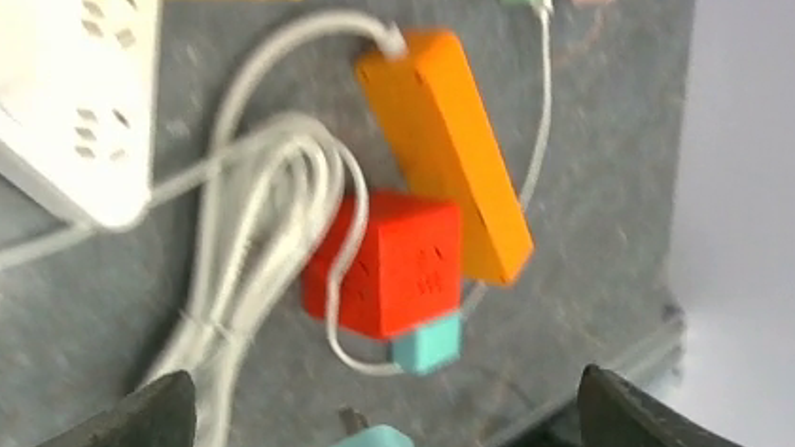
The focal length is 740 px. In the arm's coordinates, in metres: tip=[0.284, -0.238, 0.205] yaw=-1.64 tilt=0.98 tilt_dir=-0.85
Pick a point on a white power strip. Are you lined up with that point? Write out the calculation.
White power strip: at (19, 48)
Where the gripper would land, going straight down: (19, 258)
Error right in the picture ~ -0.006 m
Error up in the picture ~ 0.074 m
Picture right, in the arm's axes = (cos(yaw), sin(yaw)) = (cos(-1.64), sin(-1.64)) = (-0.069, -0.998)
Picture up, in the arm's axes = (-sin(yaw), cos(yaw)) = (0.998, -0.069)
Move = error right * picture right + error up * picture up = -0.006 * (-0.069, -0.998) + 0.074 * (0.998, -0.069) = (0.074, 0.001) m
Goal = tip + move = (0.284, -0.238) + (0.074, 0.001) = (0.358, -0.237) m
Length of the move = sqrt(0.074**2 + 0.001**2) = 0.074 m
Lined up (within 0.02 m)? 0.074 >= 0.02, so no
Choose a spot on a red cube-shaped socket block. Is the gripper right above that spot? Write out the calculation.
Red cube-shaped socket block: at (404, 279)
Where the gripper would land, going straight down: (19, 258)
Error right in the picture ~ 0.157 m
Error up in the picture ~ -0.026 m
Picture right, in the arm's axes = (cos(yaw), sin(yaw)) = (cos(-1.64), sin(-1.64)) = (-0.069, -0.998)
Picture up, in the arm's axes = (-sin(yaw), cos(yaw)) = (0.998, -0.069)
Move = error right * picture right + error up * picture up = 0.157 * (-0.069, -0.998) + (-0.026) * (0.998, -0.069) = (-0.037, -0.155) m
Goal = tip + move = (0.284, -0.238) + (-0.037, -0.155) = (0.247, -0.393) m
Length of the move = sqrt((-0.037)**2 + (-0.155)**2) = 0.159 m
Lined up (within 0.02 m)? 0.159 >= 0.02, so no
